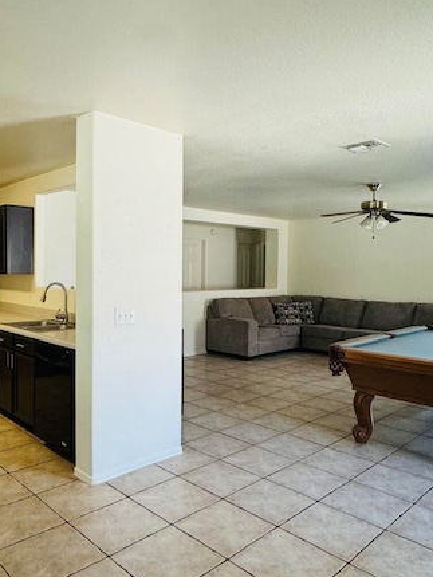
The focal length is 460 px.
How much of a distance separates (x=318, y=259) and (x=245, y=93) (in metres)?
6.91

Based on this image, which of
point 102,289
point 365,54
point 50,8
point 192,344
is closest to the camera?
point 50,8

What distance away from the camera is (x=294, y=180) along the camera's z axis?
5.47m

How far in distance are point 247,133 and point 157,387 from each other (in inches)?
80.2

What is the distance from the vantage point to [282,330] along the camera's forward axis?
321 inches

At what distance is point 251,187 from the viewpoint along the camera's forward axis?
587cm

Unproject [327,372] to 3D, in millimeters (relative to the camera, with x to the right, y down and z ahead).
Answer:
(1626, 1244, 6987)

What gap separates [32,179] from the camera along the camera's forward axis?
4928 mm

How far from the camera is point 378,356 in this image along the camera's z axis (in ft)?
12.8

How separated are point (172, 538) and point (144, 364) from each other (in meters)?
1.20

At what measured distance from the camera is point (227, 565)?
2319mm

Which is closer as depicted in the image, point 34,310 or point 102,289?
point 102,289

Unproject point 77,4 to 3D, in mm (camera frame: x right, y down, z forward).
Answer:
(-539, -1087, 1725)

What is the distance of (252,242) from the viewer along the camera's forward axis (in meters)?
9.97

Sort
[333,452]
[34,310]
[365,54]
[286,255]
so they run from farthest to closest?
[286,255] → [34,310] → [333,452] → [365,54]

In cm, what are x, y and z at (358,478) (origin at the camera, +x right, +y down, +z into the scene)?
(101, 137, 341)

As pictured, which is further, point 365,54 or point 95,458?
point 95,458

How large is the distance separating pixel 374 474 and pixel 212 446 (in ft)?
4.16

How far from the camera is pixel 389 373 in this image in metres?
3.96

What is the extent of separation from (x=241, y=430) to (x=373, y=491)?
140 centimetres

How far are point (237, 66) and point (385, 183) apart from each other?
4010mm

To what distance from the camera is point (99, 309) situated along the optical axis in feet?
10.1

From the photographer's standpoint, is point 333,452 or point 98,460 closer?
point 98,460
